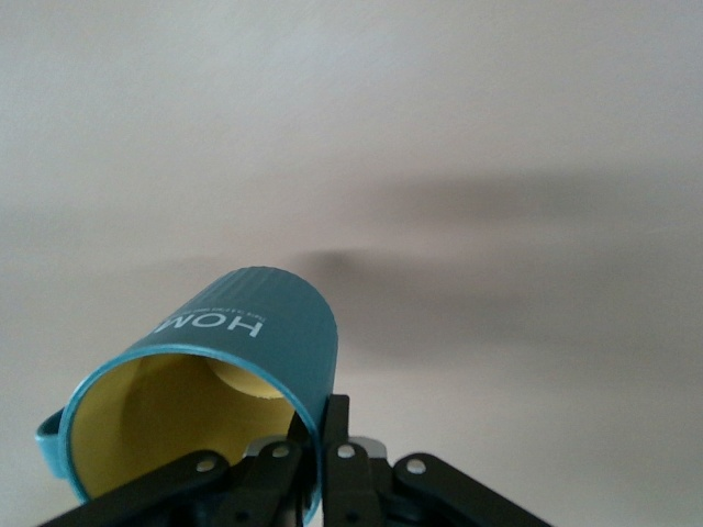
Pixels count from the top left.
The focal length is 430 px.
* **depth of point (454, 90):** 25.5 centimeters.
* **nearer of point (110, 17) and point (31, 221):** Point (110, 17).
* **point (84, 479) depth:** 13.1 centimeters.
